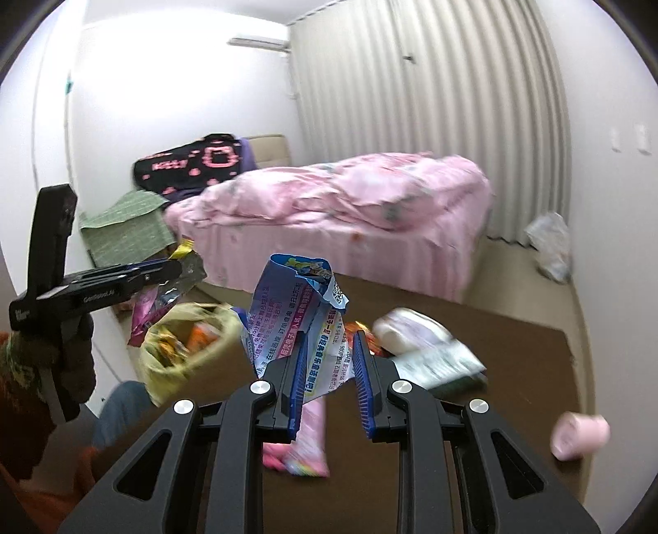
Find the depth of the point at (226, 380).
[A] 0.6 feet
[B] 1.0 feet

B

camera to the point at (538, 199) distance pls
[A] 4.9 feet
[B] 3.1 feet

A

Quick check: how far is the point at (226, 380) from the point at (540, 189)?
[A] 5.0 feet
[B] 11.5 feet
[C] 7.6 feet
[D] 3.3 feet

C

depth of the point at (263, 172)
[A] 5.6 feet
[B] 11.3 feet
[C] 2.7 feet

C

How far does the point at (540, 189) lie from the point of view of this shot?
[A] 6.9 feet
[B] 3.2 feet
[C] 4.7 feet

C

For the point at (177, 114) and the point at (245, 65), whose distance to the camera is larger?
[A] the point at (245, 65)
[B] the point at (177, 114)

A

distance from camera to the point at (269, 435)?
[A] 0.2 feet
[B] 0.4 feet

A

